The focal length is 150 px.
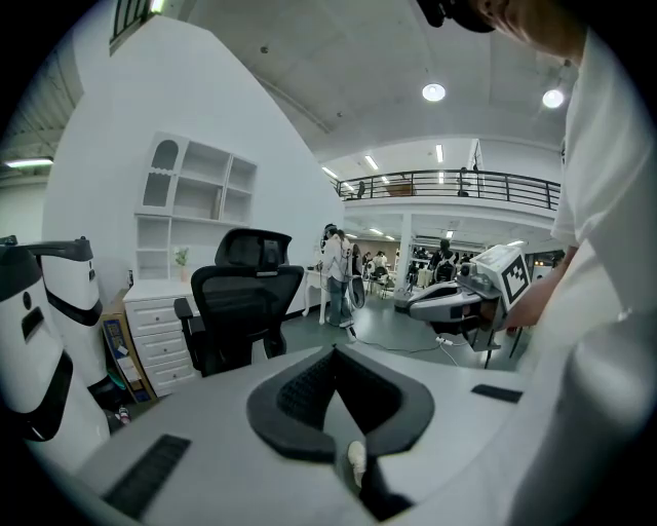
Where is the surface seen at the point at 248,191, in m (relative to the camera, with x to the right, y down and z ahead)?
(-0.855, -0.745, 1.428)

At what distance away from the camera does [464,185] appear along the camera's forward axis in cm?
308.9

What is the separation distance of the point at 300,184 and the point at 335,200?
0.951 meters

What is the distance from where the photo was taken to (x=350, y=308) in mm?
2289

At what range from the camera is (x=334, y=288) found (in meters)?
2.163

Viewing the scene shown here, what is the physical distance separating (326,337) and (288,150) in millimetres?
2517

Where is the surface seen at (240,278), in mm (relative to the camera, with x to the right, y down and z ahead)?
(-354, 64, 557)

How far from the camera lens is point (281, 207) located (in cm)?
181.1

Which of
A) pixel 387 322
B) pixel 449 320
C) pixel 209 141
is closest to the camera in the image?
pixel 449 320

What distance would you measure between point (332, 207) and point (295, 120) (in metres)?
4.882

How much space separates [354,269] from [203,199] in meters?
1.827

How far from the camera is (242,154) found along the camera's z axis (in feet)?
4.209

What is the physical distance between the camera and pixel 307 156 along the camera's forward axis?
209.7 centimetres

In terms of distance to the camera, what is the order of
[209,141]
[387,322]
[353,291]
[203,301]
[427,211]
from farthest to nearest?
[427,211] → [387,322] → [353,291] → [209,141] → [203,301]

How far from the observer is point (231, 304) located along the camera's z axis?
22.25 inches

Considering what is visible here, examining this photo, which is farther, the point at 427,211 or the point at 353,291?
the point at 427,211

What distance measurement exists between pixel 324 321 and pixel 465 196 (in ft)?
14.941

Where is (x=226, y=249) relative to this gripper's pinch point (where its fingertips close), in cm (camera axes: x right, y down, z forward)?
(-41.8, -10.6, 43.0)

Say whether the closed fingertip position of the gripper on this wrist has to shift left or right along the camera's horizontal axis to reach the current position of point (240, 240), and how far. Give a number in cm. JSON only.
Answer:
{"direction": "left", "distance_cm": 37.4}

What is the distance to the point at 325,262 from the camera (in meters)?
2.071

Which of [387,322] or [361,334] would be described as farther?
[387,322]

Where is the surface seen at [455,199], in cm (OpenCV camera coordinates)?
(314.0, -158.6, 312.2)

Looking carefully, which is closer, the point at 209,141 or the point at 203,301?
the point at 203,301

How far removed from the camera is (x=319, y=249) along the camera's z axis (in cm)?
253.5

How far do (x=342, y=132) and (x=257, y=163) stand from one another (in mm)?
5260

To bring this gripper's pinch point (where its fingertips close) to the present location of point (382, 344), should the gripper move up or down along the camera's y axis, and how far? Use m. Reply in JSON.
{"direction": "down", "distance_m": 0.989}

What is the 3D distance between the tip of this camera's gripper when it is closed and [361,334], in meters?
2.175
